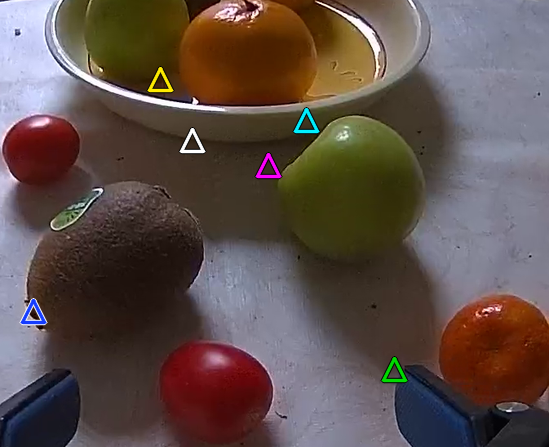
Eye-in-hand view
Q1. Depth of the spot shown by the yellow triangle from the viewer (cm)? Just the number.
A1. 29.6

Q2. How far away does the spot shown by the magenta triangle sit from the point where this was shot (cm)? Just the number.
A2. 27.2

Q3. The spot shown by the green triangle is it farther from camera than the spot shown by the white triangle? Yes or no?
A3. No

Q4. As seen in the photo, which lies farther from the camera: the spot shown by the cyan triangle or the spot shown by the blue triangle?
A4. spot shown by the cyan triangle

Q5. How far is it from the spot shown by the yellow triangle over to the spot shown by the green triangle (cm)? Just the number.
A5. 18.1

